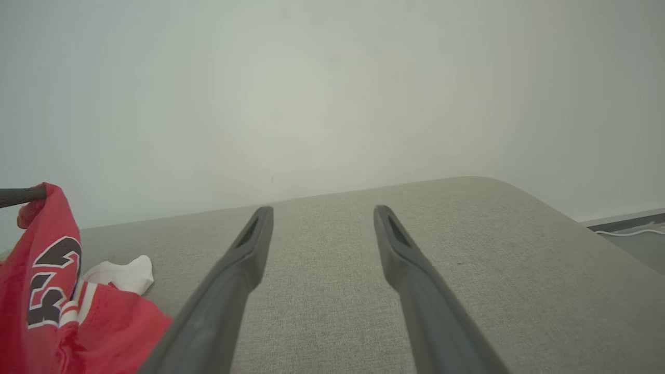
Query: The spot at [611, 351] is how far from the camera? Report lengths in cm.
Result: About 17 centimetres from the camera.
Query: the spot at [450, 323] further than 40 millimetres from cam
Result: Yes.
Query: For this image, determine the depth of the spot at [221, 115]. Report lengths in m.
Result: About 0.56 metres.
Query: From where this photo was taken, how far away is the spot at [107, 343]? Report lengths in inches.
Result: Maybe 7 inches.
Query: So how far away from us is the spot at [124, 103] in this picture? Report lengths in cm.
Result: Depth: 54 centimetres.
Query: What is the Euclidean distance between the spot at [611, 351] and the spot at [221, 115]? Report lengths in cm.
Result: roughly 67 centimetres
